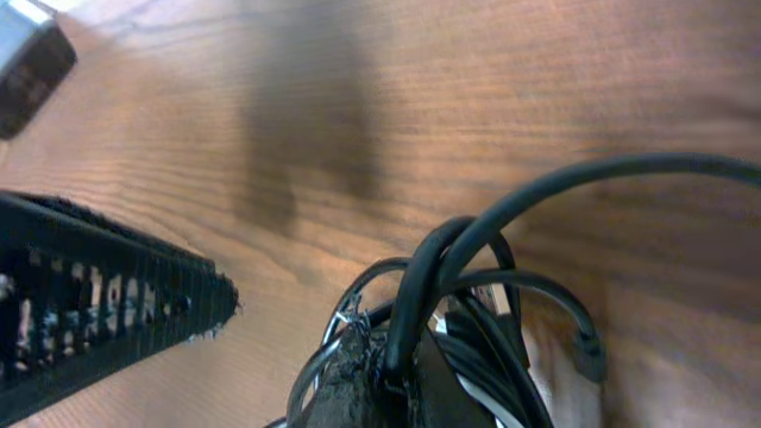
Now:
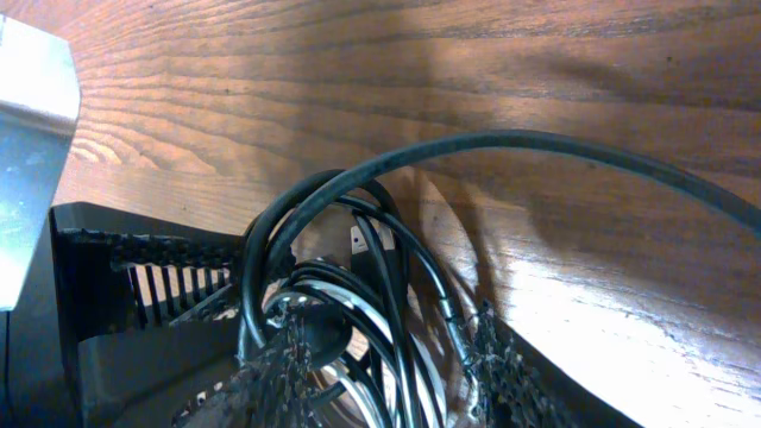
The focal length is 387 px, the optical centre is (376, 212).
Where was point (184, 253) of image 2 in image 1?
moved
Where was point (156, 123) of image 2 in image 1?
[218, 216]
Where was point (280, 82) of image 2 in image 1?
[396, 206]
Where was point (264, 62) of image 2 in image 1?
[379, 184]
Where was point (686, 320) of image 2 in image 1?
out of view
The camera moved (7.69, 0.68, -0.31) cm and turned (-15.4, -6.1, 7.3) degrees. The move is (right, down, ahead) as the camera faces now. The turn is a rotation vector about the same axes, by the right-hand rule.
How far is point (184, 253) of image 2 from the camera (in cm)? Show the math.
In image 1: it moved, so can't triangulate
Depth by eye ~ 13.2 cm
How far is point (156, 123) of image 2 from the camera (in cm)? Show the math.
In image 1: (218, 216)
Lens distortion: small
With the camera's turn undone = (218, 216) rotated by (15.4, 6.1, -7.3) degrees = (256, 129)
Disparity in x = 256 - 156 = 100 px
Pixels from centre = 256 - 376 = -120 px
Depth = (focal length * move right - pixels from centre * move ahead) / disparity = (387 * 7.69 - (-120) * (-0.31)) / 100 = (2976.03 - 37.2) / 100 = 2938.83 / 100 = 29.4 cm
